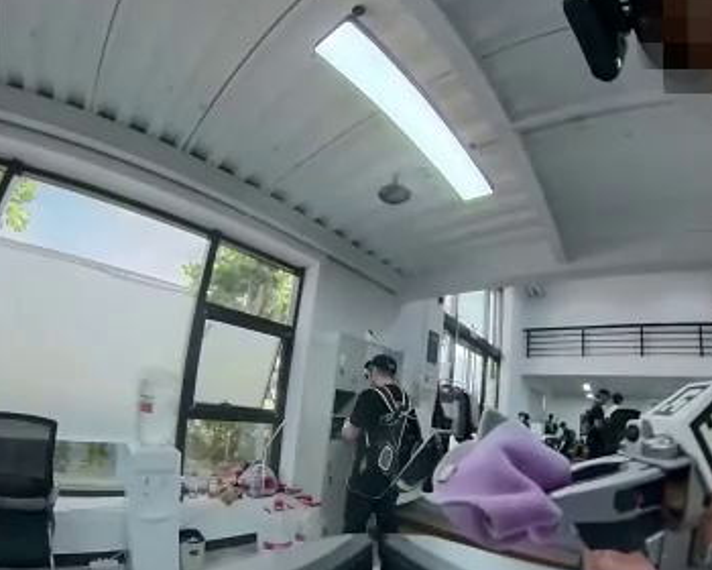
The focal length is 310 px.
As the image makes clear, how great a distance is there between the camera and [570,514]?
0.158m

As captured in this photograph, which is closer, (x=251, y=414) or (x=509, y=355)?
(x=251, y=414)

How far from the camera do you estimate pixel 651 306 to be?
16.238ft

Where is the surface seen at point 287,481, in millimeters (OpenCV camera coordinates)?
(-647, 1719, 2318)

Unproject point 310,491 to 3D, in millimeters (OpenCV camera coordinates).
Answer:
(-400, 1643, 2077)

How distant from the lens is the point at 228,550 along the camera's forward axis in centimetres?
164.4

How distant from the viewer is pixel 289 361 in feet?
9.519

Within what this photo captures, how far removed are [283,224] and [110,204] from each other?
4.723 ft

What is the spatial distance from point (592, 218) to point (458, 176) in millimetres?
1426

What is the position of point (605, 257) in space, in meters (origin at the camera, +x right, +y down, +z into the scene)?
(2.146, -0.374, 2.296)

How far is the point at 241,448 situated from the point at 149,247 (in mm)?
1897

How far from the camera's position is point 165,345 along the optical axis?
2.243 m

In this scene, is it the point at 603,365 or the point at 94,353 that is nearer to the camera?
the point at 94,353

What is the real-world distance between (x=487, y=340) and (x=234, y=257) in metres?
4.613

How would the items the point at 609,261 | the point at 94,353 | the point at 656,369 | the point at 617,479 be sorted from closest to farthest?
the point at 617,479, the point at 94,353, the point at 609,261, the point at 656,369

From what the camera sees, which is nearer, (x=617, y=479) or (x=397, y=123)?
(x=617, y=479)

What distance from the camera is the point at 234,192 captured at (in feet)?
8.208

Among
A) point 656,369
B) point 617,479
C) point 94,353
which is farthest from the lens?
point 656,369

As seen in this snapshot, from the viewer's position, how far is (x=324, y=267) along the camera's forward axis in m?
3.157

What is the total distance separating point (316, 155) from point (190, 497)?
2.704 metres

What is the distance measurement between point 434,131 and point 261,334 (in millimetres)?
2217

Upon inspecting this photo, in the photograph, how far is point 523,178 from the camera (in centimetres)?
184.1

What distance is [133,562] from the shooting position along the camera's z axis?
1.098 m
